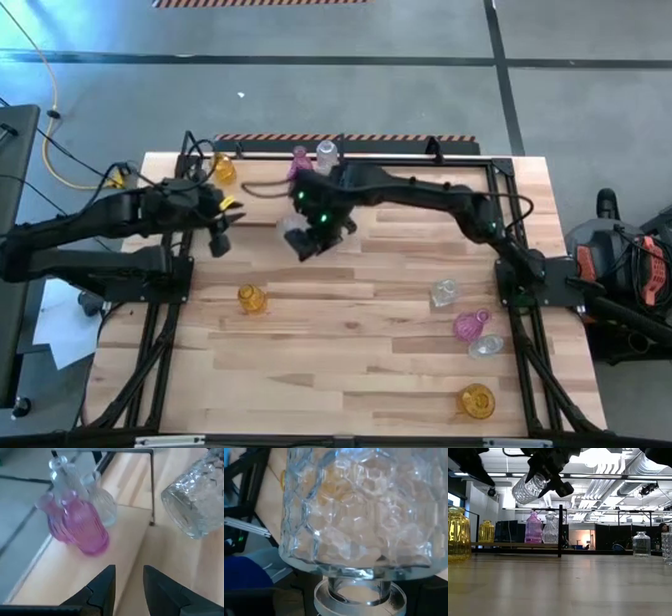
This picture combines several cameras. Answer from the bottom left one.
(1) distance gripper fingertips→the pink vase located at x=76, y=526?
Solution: 7 in
